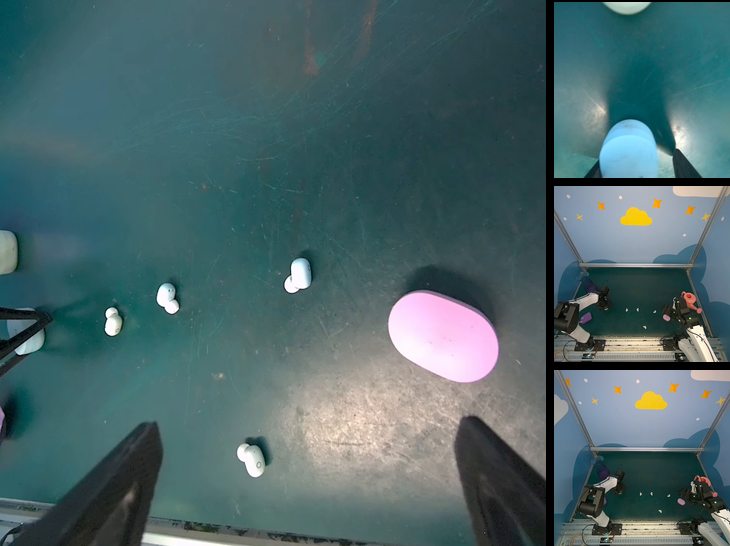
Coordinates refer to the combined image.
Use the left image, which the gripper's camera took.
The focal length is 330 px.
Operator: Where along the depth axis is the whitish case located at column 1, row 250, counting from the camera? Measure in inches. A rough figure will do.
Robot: 19in
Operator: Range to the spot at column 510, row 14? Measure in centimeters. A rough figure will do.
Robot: 17cm
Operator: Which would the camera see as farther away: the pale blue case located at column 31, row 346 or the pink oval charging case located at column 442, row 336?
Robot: the pale blue case
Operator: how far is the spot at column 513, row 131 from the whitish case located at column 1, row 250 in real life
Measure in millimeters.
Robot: 607mm
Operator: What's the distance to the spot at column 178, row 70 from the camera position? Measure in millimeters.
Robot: 314mm
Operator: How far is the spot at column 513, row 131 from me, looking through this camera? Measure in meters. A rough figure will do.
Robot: 0.18m
